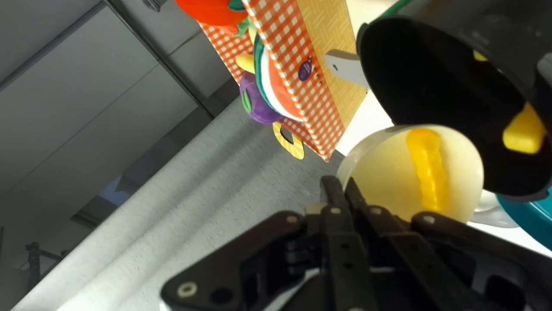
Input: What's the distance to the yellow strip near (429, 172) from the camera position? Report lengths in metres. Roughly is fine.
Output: 0.18m
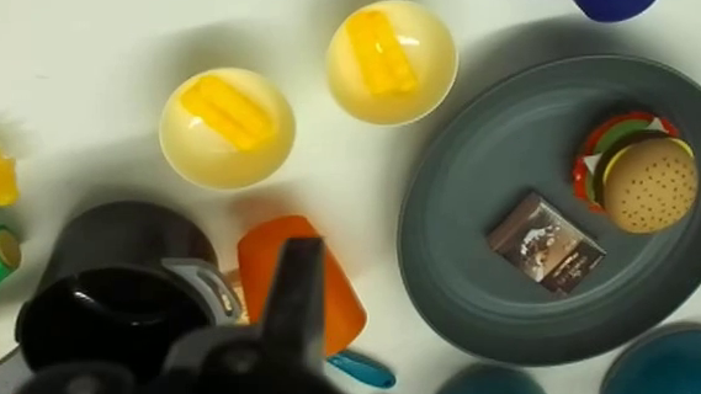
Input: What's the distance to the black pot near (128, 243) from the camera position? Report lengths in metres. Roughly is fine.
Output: 0.54m
